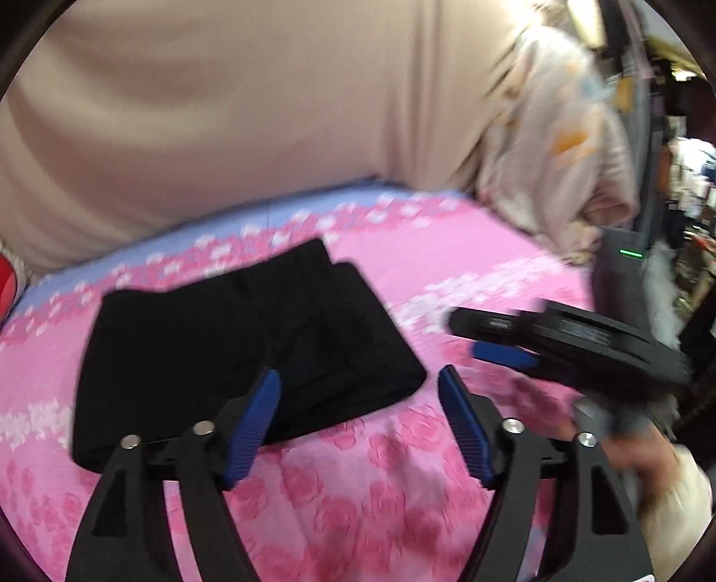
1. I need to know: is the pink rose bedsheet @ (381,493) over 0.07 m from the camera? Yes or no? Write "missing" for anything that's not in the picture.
Yes.
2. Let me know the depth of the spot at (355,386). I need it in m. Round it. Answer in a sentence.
The spot at (355,386) sits 0.20 m from the camera.
